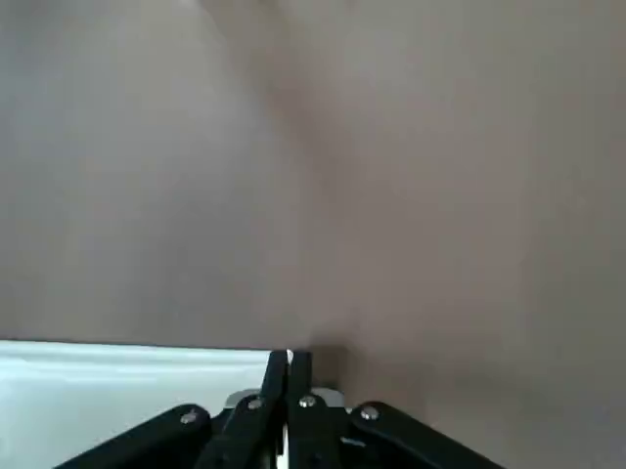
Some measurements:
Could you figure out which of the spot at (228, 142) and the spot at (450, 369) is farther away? the spot at (228, 142)
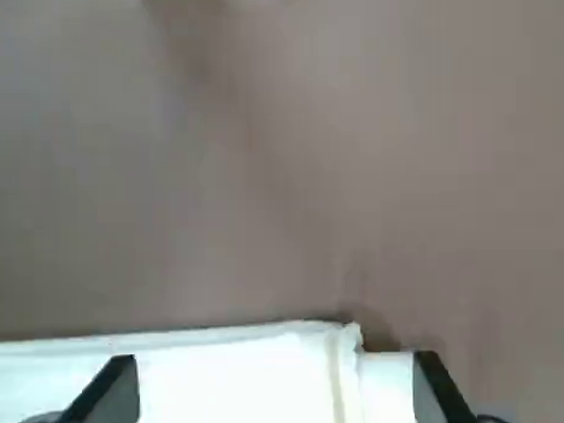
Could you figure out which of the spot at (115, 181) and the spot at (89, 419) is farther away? the spot at (115, 181)
